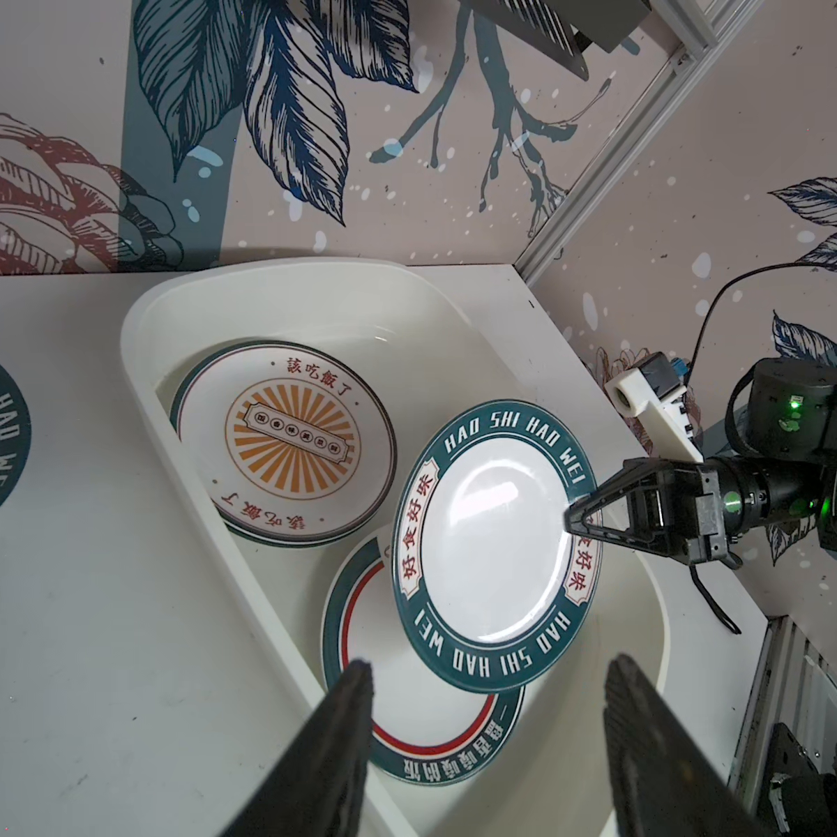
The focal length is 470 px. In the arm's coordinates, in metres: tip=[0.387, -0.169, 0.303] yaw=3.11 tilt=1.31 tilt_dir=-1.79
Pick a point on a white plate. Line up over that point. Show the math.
White plate: pixel (442, 727)
Spot straight below the gripper: (211, 825)
Offset right in the picture ≈ 0.142 m
Offset up in the picture ≈ 0.061 m
Picture right, in the arm's axes = (cos(yaw), sin(yaw)) = (cos(3.11), sin(3.11)) = (-1.000, 0.032)
Picture up, in the arm's axes = (-sin(yaw), cos(yaw)) = (-0.032, -1.000)
Move = offset right × picture right + offset up × picture up = 0.142 × (-1.000, 0.032) + 0.061 × (-0.032, -1.000) = (-0.144, -0.056) m
Target = tip + move = (0.387, -0.169) + (-0.144, -0.056) = (0.243, -0.225) m
Distance to move = √((-0.144)² + (-0.056)²) = 0.155 m
Lined up before the move (within 0.02 m)? 0.155 ≥ 0.02, so no
